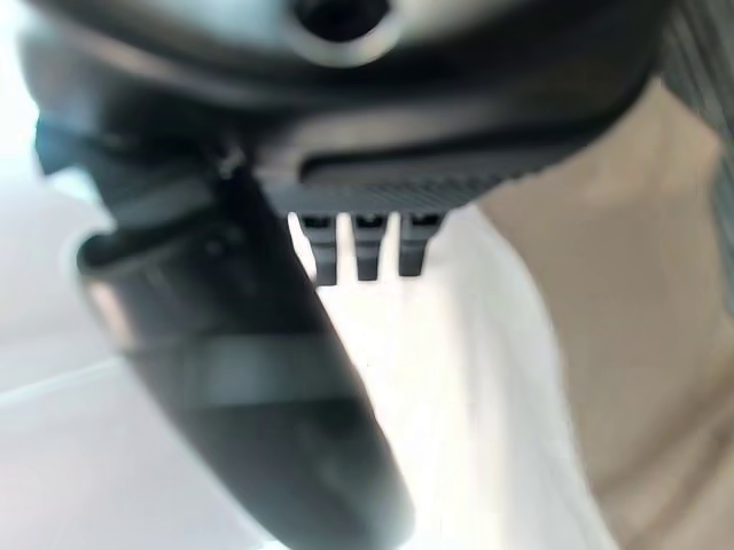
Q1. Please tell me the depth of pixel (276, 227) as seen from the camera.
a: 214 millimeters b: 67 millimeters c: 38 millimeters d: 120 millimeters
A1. b

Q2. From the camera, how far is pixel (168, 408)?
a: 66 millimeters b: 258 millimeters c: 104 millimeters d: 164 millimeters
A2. a

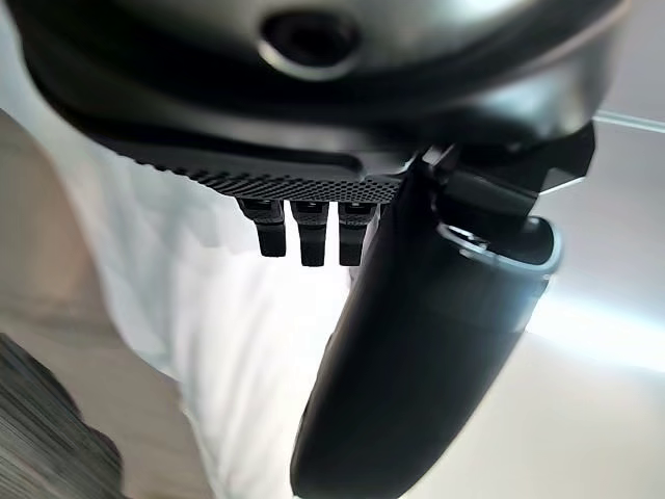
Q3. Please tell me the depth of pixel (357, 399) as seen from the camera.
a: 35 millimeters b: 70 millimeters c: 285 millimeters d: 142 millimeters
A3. b

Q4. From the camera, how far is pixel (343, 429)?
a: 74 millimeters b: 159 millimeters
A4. a

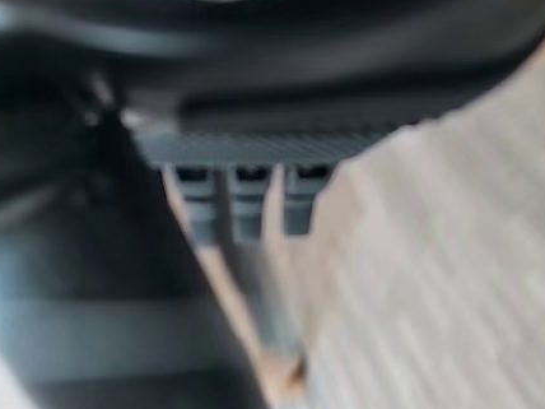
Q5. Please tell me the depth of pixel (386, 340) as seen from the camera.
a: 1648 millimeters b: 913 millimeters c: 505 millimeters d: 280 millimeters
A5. b

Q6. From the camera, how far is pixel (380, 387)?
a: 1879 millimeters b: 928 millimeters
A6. b

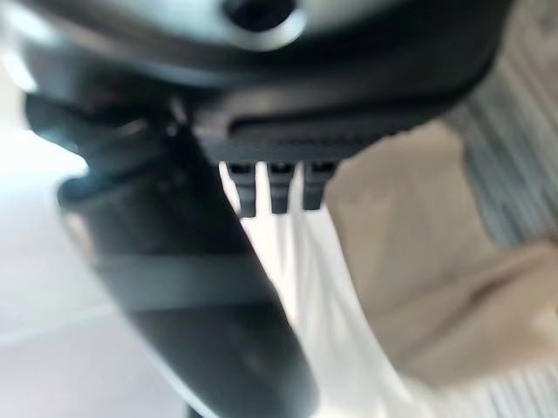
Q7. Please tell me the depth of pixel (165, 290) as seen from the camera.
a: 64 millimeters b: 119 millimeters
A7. a

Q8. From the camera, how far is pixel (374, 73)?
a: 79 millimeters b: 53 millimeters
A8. b

